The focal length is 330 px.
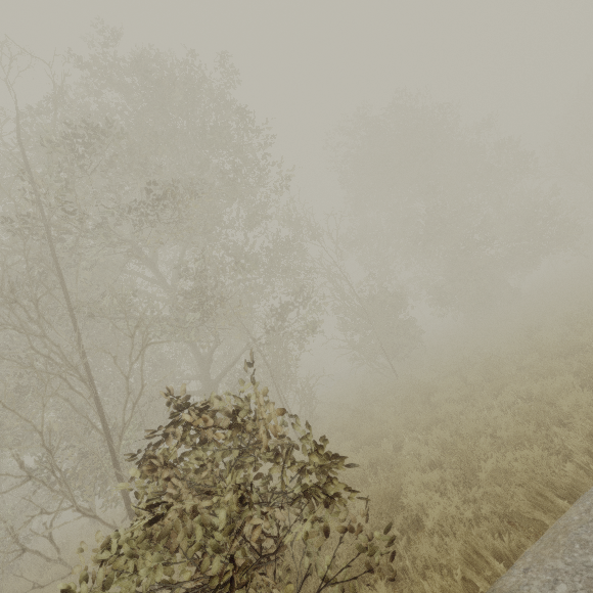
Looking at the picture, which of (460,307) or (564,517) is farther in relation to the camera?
(460,307)

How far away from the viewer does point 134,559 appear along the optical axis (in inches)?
130

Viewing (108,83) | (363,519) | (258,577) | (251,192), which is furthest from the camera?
(251,192)

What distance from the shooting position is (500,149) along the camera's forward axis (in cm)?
2472

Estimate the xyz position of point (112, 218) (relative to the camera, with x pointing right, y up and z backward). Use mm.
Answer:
(-8812, 3772, -15273)

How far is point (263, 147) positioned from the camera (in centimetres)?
1327

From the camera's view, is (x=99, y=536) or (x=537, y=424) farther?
(x=537, y=424)

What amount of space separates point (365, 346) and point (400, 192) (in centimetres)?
1584

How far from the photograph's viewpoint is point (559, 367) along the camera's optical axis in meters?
8.03

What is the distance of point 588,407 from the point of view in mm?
5571

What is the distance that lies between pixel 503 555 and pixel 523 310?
17198mm

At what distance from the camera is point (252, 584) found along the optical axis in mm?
3059

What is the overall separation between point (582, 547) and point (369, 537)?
1.99 m

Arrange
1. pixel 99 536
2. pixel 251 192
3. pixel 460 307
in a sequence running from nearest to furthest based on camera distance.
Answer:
pixel 99 536
pixel 251 192
pixel 460 307

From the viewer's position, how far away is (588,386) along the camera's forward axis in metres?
7.17

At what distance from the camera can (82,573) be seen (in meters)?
3.09

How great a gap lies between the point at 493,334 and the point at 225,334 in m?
13.9

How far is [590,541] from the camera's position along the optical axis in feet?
10.6

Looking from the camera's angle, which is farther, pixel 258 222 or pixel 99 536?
pixel 258 222

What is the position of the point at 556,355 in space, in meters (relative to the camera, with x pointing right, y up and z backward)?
(7.21, -1.61, -9.40)

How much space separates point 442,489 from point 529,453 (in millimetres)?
1552

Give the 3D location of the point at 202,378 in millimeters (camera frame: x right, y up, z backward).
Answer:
(-4203, -3645, -14608)
